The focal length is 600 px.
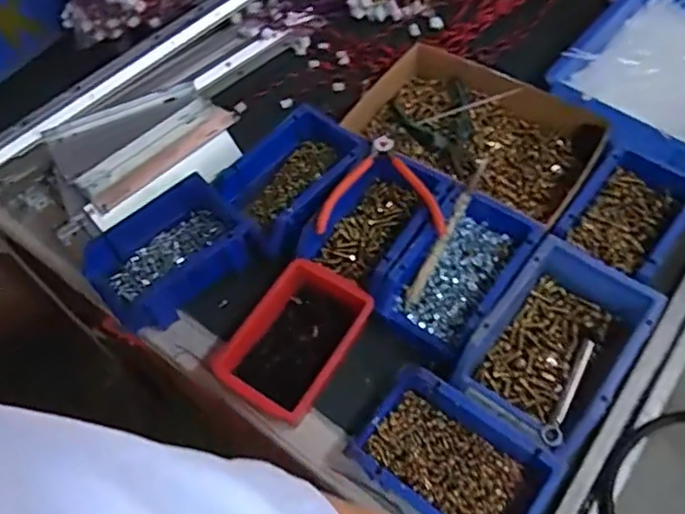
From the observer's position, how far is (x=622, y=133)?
65.2 centimetres

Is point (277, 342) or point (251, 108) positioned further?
point (251, 108)

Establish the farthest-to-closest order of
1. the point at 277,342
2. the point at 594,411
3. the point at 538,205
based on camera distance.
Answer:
the point at 538,205, the point at 277,342, the point at 594,411

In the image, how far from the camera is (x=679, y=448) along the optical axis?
1.858 ft

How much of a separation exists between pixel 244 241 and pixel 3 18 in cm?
60.5

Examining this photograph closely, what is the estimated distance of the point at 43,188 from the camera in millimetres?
722

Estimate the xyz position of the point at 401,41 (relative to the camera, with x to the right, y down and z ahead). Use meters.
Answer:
(0.082, -0.296, 0.825)

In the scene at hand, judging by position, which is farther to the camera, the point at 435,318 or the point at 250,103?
the point at 250,103

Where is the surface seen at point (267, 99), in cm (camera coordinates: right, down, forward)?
(-10.0, -20.9, 79.8)

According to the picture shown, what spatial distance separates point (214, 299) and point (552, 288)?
0.359 metres

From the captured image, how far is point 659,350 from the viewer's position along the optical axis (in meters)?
0.628

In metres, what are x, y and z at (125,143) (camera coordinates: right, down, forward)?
(-0.243, -0.127, 0.672)

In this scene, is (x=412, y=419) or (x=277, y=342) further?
(x=277, y=342)

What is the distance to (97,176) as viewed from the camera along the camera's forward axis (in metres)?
0.653

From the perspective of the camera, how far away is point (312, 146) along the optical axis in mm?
717

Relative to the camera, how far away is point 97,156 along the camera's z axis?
2.162 ft

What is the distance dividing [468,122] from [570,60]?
0.452 feet

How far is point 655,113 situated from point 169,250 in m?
0.601

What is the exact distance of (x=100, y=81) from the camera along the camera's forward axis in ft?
2.638

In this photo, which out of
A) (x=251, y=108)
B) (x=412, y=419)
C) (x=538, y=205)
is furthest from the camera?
(x=251, y=108)

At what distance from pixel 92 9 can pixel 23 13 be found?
0.447 ft

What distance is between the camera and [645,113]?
732 millimetres

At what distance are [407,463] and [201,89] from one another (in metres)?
0.546
